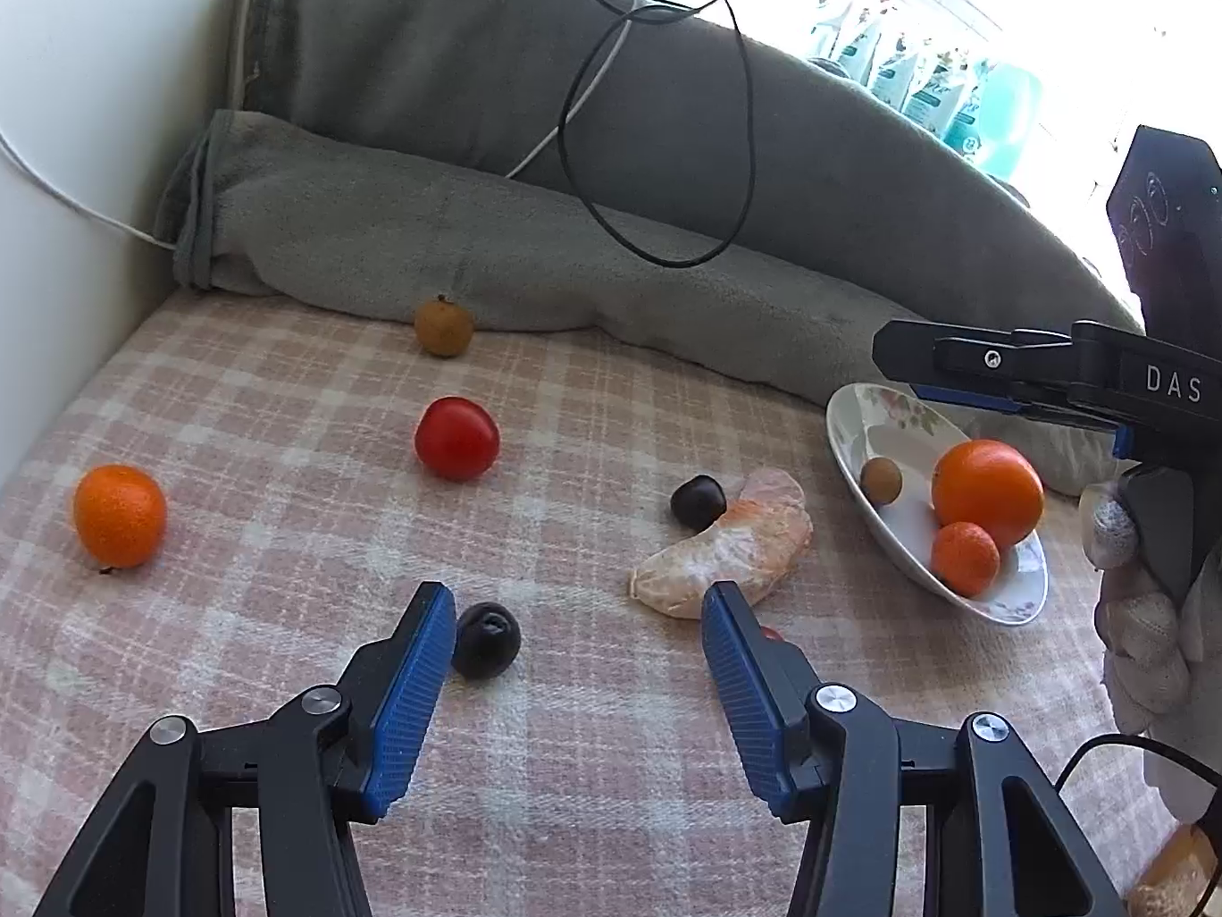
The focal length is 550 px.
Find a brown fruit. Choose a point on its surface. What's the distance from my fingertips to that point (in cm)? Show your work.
Where the fingertips would meet: pixel (578, 594), depth ≈ 13.1 cm
Brown fruit: pixel (444, 325), depth ≈ 25.6 cm
Ahead = object depth - fingertip depth = 25.6 - 13.1 = 12.5 cm
Right of the fingertips ≈ -6.5 cm
Down from the fingertips ≈ -9.5 cm
Distance = √(ahead² + right² + down²) = √(12.5² + (-6.5)² + (-9.5)²) = 17.0 cm
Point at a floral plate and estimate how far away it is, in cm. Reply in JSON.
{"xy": [853, 436], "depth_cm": 28.9}
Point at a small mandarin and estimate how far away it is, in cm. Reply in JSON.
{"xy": [964, 558], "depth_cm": 22.3}
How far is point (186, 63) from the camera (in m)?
0.186
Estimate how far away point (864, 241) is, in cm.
31.2
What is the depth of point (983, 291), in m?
0.327
